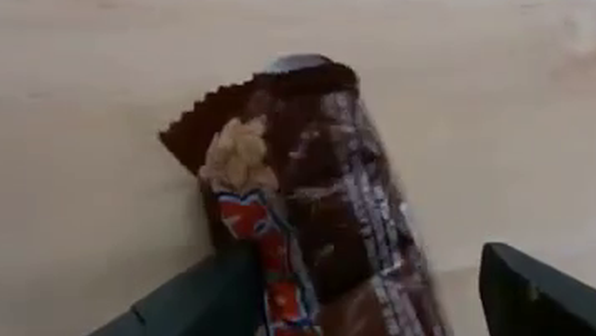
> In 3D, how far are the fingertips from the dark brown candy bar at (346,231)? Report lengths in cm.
2.1 centimeters
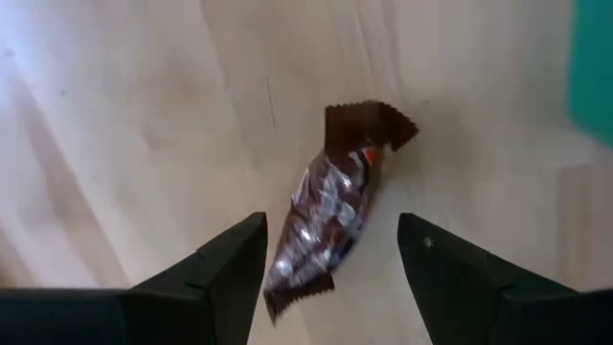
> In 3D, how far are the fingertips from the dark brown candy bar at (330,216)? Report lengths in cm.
0.9 centimeters
